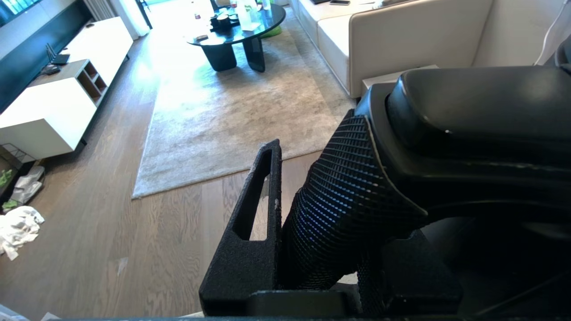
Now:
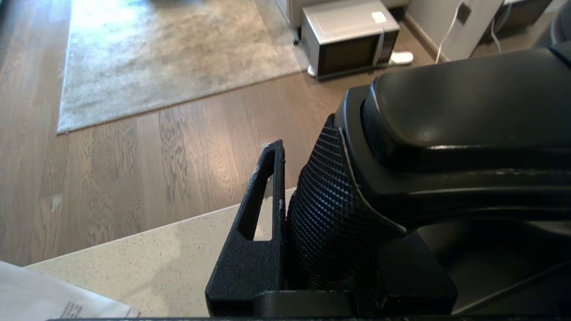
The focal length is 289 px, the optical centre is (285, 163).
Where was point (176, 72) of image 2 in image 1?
[240, 142]
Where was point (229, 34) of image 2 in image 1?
[290, 107]
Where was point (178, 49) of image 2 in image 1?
[243, 122]
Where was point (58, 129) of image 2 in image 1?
[133, 194]
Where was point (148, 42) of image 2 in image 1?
[217, 116]
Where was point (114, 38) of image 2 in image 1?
[188, 114]
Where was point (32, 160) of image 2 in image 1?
[108, 223]
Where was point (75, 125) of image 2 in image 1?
[148, 190]
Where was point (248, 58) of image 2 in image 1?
[308, 127]
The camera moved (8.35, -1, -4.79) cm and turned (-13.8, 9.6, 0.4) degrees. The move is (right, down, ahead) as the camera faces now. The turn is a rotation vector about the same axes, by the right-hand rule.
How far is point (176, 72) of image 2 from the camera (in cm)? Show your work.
Same point in image 1: (240, 142)
Lens distortion: small
Corrected for the turn = (240, 142) rotated by (13.8, -9.6, -0.4) degrees = (184, 67)
Shift in x = 184 − 176 = 8 px, too small to triangulate
Depth ≈ 196.2 cm
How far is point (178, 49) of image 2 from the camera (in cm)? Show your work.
Same point in image 1: (243, 122)
Lens distortion: small
Corrected for the turn = (243, 122) rotated by (13.8, -9.6, -0.4) degrees = (186, 44)
Shift in x = 186 − 178 = 8 px, too small to triangulate
Depth ≈ 207.6 cm
